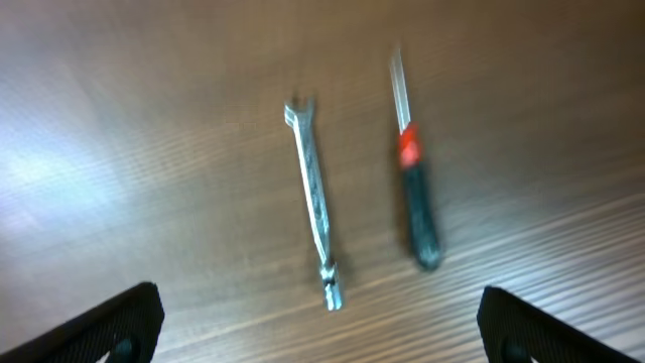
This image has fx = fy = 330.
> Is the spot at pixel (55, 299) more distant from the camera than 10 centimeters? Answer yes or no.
Yes
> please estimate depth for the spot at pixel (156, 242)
About 23 centimeters
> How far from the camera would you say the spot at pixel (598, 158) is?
About 22 centimeters
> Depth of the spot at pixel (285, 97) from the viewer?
About 21 centimeters
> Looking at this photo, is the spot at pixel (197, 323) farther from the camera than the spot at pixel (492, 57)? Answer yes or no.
Yes
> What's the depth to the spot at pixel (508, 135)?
About 22 centimeters
